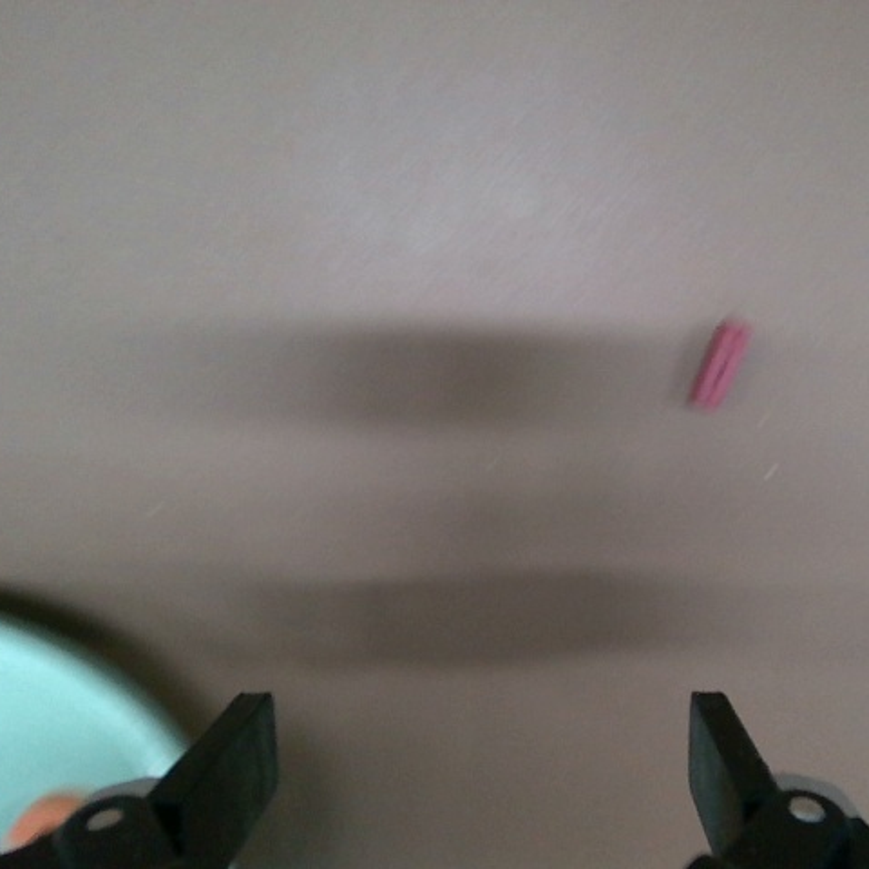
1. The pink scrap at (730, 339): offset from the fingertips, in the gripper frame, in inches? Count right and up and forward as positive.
[2.9, 3.5, 2.6]
